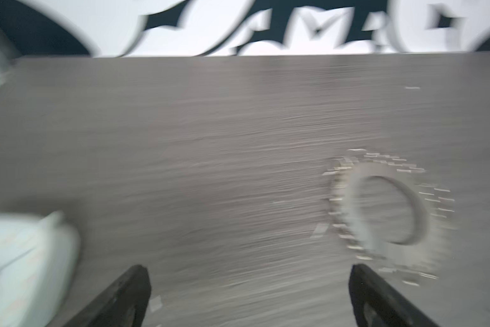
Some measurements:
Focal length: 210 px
How far should you strafe to line up with the white clock?
a. right by 20.1 centimeters
b. left by 20.1 centimeters
Answer:
b. left by 20.1 centimeters
Along the gripper's pointing direction, how far is the fingertip plane from the white clock?
a. 3.7 centimeters
b. 19.8 centimeters
c. 11.3 centimeters
d. 6.5 centimeters
Answer:
d. 6.5 centimeters
